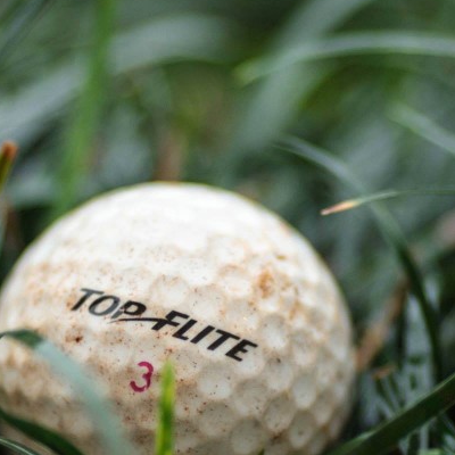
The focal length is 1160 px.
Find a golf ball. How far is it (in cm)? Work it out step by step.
Location: (187, 320)
Endpoints: (9, 278), (348, 386)
Span in the image = sqrt((348 - 9)^2 + (386 - 278)^2) = 356 px
Physical span ≈ 4.3 cm
Depth = focal length * physical span / span in the image = 1160 * 4.3 / 356 = 14.0 cm
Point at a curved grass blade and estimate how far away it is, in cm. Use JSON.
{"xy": [366, 441], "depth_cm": 11.6}
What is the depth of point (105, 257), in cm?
14.3
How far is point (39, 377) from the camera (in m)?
0.140
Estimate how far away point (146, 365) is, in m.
0.134
